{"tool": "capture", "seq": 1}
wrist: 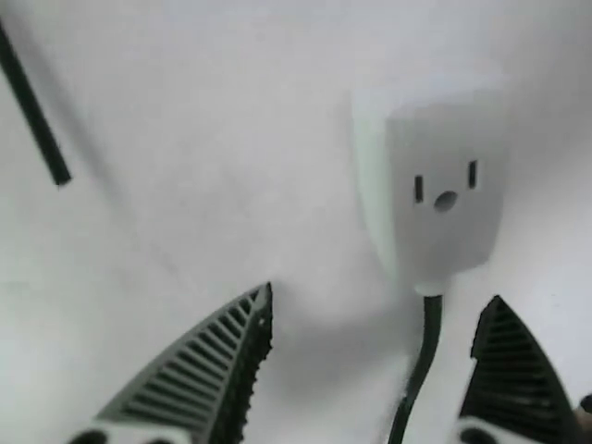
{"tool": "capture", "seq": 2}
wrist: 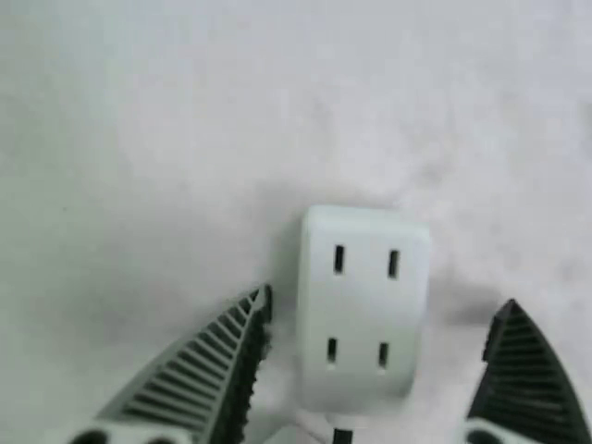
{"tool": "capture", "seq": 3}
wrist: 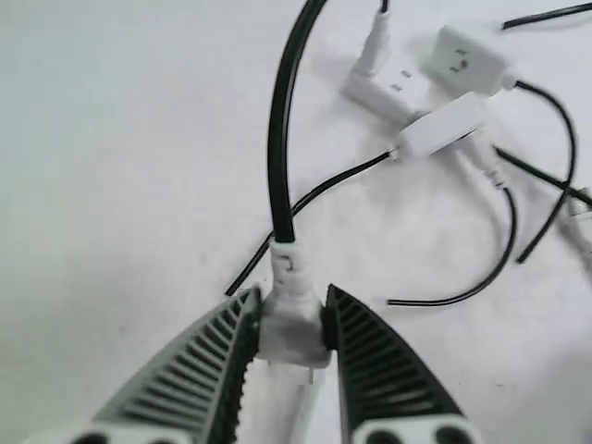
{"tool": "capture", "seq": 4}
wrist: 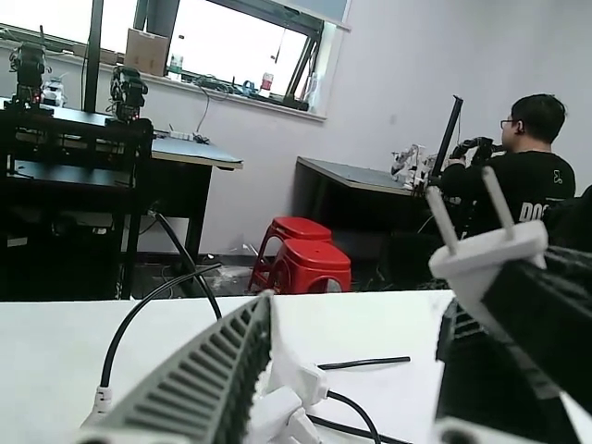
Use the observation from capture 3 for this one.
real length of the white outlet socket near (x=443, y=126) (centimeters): 5.2
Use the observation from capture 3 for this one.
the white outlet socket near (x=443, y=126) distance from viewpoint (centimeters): 22.9
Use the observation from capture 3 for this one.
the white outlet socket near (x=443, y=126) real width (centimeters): 2.0
